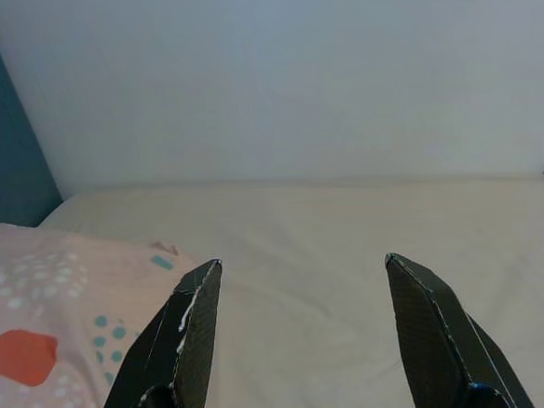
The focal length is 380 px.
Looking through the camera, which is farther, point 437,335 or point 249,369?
point 249,369

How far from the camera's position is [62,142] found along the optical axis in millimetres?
813

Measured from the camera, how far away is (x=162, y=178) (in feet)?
2.86

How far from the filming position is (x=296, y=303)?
0.59 m

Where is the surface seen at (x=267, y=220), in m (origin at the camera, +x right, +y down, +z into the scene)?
(-0.008, 0.033, 0.772)

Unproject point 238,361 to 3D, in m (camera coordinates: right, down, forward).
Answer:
(-0.044, 0.210, 0.504)

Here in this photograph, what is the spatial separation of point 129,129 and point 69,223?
0.23 metres

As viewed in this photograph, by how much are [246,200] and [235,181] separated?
86 millimetres

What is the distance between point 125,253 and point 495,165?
854mm

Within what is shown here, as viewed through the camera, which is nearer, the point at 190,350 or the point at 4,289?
the point at 190,350

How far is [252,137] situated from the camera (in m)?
0.85

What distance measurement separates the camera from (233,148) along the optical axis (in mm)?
857

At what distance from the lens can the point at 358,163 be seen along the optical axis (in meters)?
0.90

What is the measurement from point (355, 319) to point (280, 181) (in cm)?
41.4

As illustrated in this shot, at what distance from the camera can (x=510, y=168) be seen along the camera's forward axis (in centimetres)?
92.3

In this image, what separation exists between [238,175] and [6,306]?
0.56 metres

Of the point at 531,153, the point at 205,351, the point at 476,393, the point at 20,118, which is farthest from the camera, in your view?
the point at 531,153

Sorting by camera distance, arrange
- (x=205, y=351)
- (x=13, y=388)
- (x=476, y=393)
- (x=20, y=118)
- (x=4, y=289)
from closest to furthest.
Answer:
(x=476, y=393) → (x=205, y=351) → (x=13, y=388) → (x=4, y=289) → (x=20, y=118)

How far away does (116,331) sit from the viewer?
16.12 inches

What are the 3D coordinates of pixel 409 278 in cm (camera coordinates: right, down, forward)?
(3.5, 1.9, 9.6)

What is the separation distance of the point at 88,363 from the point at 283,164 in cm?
61.2

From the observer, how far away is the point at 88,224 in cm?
76.3

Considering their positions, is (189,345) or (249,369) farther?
(249,369)
